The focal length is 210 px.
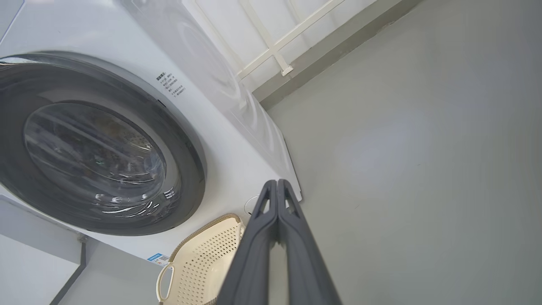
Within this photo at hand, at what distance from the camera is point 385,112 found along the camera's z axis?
64.1 cm

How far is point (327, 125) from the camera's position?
776 millimetres

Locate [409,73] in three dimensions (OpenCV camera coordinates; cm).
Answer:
(47.2, -27.3, 69.4)

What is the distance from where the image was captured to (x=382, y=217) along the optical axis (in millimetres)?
445

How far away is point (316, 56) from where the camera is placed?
1.084 meters

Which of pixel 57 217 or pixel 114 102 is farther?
pixel 57 217

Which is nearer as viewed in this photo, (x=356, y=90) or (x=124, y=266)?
(x=356, y=90)

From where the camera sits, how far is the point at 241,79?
3.599 feet

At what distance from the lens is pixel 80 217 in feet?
1.645

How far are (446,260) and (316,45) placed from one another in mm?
1105

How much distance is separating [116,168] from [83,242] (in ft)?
5.028

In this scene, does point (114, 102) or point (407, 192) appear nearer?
point (114, 102)

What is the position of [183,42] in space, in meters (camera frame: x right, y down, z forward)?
(-0.186, -0.232, 0.426)

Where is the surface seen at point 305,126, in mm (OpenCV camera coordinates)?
(143, -111, 854)

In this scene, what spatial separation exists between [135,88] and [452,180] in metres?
0.619

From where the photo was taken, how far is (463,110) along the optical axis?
489 mm

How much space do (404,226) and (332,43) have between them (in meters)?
0.985

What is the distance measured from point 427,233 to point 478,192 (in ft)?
0.401

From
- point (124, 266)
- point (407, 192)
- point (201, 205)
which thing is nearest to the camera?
point (407, 192)

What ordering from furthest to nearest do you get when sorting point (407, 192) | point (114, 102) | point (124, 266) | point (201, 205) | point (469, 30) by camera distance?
point (124, 266) → point (469, 30) → point (201, 205) → point (407, 192) → point (114, 102)

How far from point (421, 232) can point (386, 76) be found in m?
0.590

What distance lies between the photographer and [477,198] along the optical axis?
1.198ft

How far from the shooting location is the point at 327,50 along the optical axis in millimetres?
1060
